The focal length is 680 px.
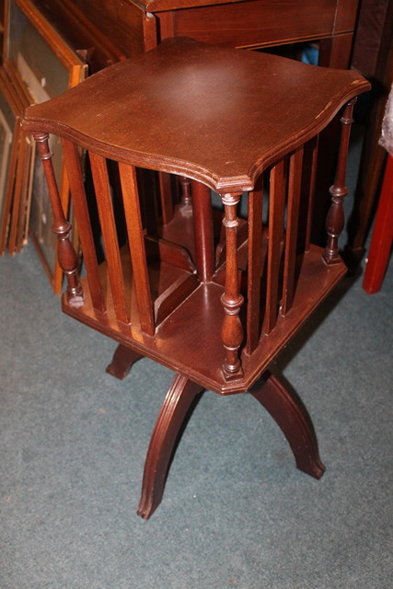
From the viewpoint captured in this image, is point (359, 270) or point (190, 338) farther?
point (359, 270)

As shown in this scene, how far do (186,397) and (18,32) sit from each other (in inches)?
52.1

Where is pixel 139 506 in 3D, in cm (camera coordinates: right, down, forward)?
(-13, 47, 151)

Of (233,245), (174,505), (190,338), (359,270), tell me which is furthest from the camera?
(359,270)

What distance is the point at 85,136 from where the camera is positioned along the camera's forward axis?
1037 millimetres

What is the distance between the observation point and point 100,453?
1.64 meters

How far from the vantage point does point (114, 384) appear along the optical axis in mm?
1792

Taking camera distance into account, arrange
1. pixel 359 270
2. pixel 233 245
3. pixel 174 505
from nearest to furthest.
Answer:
1. pixel 233 245
2. pixel 174 505
3. pixel 359 270

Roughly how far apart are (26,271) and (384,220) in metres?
1.08

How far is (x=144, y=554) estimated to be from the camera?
4.78 feet

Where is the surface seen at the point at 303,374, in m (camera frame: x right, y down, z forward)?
(0.28, 0.21, 1.79)

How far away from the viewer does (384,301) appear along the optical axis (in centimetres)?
198

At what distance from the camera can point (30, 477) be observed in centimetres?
159

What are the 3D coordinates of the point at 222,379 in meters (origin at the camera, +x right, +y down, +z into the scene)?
(0.04, 0.14, 1.15)

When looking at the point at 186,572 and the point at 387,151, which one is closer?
the point at 186,572

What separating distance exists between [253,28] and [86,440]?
103 centimetres

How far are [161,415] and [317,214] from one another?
79cm

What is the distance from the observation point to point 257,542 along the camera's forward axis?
1465 mm

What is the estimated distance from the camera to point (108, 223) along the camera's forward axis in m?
1.13

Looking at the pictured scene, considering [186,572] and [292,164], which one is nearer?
[292,164]

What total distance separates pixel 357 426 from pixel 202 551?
489mm

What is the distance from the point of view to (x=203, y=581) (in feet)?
4.63

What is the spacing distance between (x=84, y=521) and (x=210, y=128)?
0.93m
